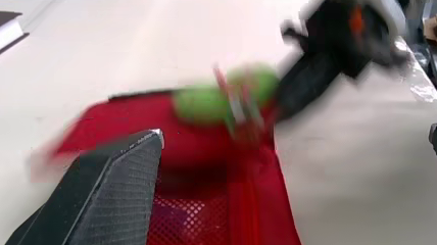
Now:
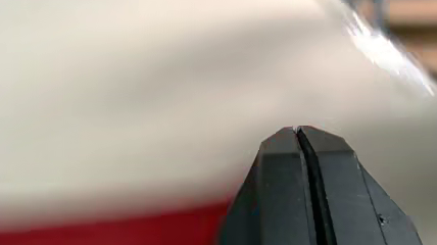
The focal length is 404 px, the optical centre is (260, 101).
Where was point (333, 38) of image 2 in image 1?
hidden
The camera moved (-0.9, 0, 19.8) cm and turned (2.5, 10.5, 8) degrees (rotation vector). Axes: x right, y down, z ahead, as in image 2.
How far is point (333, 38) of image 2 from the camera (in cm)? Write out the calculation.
In image 1: hidden, so can't triangulate
Estimated depth ≈ 31.1 cm
